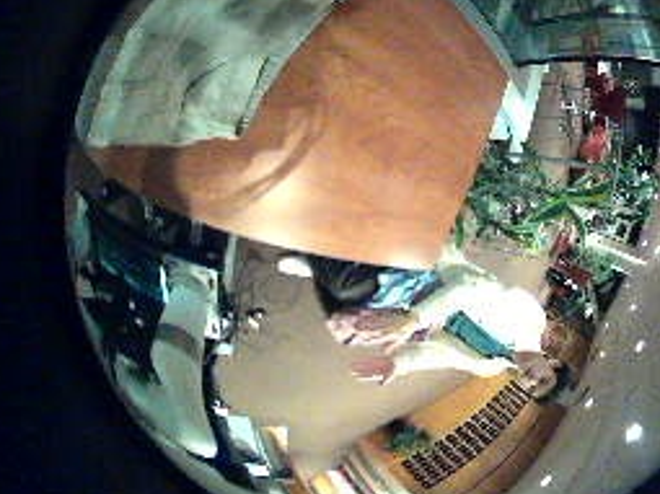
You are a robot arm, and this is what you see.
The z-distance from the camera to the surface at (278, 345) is 154 cm.
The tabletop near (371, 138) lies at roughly 29 cm from the camera.
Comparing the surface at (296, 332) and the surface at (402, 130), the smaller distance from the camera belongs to the surface at (402, 130).
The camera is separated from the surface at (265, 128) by 26 cm.
